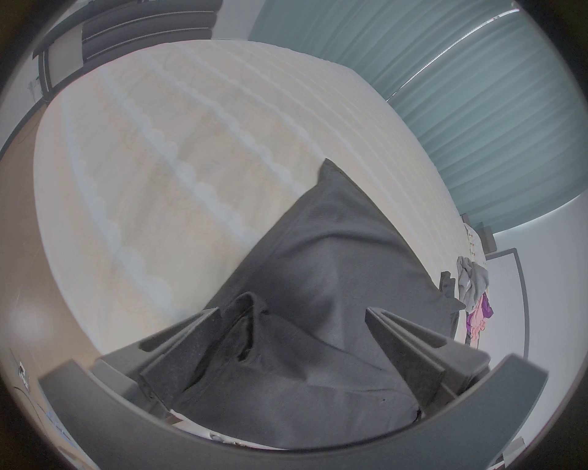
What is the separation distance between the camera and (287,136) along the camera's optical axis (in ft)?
0.605

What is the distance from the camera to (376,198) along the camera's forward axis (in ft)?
0.786

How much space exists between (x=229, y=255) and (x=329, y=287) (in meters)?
0.091

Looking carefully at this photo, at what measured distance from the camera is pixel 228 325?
0.320 ft

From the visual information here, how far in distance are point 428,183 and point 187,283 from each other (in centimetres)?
78.2

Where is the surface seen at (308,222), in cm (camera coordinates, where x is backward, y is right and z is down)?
(-15.1, 1.4, -1.2)

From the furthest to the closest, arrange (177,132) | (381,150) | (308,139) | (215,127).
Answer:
(381,150)
(308,139)
(215,127)
(177,132)

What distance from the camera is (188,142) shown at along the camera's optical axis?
0.122 meters

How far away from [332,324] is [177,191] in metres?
0.176

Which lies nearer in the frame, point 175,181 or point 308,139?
point 175,181

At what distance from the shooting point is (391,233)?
8.48 inches

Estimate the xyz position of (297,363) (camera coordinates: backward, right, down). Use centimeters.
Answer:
(-10.6, 0.4, 10.3)

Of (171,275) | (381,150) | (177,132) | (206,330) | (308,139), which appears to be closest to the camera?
(206,330)

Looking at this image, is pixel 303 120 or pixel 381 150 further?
pixel 381 150

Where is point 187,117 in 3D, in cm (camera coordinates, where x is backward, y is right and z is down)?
(-12.6, -11.3, -12.5)

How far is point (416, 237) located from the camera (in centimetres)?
28.1

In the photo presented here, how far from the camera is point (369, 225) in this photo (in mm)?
193

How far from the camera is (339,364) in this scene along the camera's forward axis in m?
0.121

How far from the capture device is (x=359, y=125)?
316mm

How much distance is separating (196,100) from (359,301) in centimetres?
29.9

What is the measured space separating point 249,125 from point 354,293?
223 millimetres

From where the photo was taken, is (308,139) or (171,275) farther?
(308,139)
